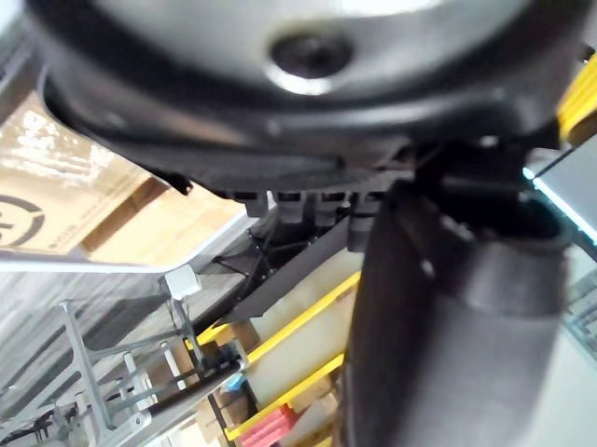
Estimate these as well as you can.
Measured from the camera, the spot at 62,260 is 33cm away.
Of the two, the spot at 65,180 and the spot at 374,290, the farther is the spot at 65,180.
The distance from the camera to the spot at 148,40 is 4cm.
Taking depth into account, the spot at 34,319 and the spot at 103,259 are 135cm apart.
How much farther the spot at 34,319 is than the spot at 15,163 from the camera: 100cm.
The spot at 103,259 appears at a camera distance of 35cm.
